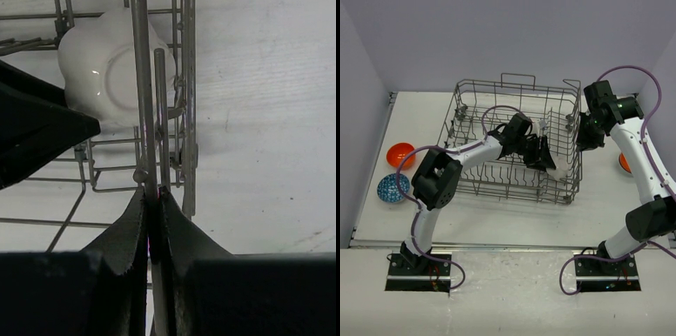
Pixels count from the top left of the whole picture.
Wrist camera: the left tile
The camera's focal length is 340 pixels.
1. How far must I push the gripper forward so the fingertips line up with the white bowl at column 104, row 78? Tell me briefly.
Estimated 11.1 centimetres.
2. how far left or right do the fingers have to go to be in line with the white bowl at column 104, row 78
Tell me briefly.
It comes to 3.8 centimetres to the left.
